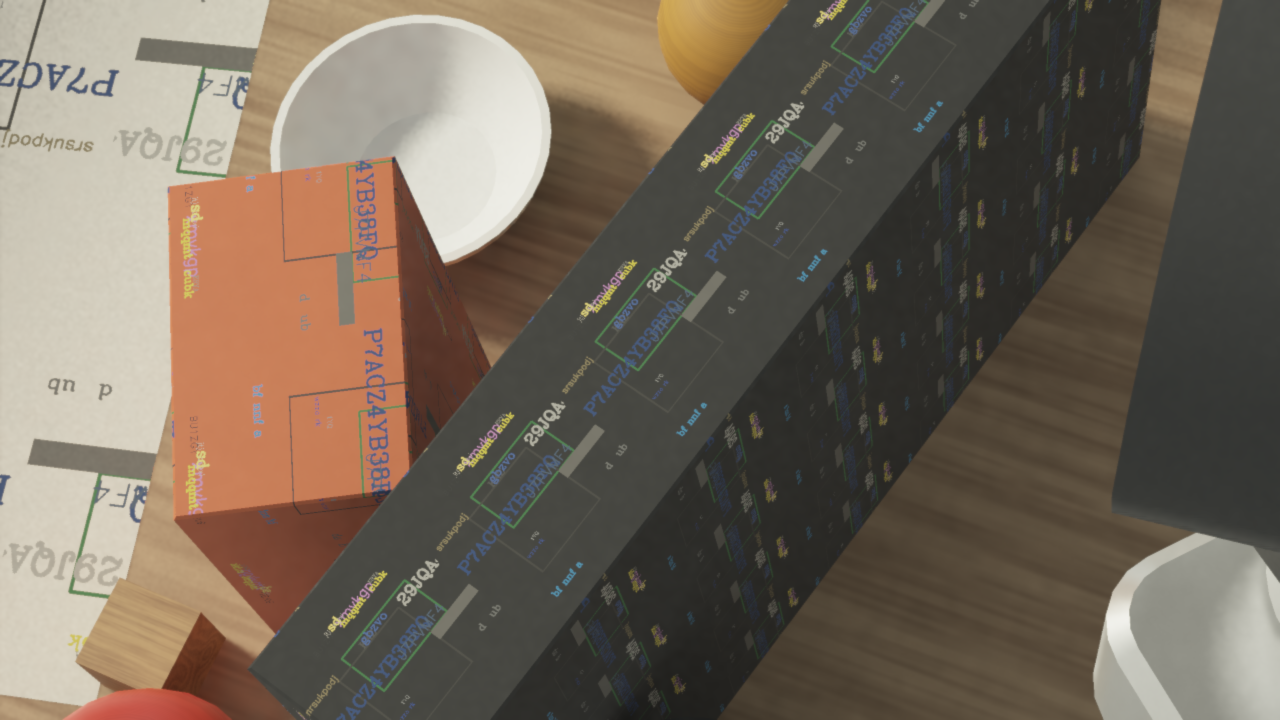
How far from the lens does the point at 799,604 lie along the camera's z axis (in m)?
0.80

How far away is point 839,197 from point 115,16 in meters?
0.37

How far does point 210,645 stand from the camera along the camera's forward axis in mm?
818

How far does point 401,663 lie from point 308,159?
0.30m

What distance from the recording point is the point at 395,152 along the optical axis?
883 millimetres

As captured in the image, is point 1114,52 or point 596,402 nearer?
point 596,402

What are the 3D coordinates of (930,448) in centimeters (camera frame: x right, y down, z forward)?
(9.3, 2.8, 82.4)

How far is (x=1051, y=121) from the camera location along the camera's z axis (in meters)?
0.73

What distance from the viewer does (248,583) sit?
2.347 ft

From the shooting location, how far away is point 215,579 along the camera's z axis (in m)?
0.84

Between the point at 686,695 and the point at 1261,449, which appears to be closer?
the point at 1261,449

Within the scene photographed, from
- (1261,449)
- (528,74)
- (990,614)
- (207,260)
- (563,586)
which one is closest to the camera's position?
(1261,449)

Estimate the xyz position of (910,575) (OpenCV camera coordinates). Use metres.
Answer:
(0.085, 0.068, 0.809)

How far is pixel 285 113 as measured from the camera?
0.86 metres

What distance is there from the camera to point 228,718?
2.540ft

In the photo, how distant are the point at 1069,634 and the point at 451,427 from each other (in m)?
0.25

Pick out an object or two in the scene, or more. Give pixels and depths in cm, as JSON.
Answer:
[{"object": "block", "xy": [149, 643], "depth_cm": 79.9}, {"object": "box", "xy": [304, 365], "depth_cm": 67.5}]
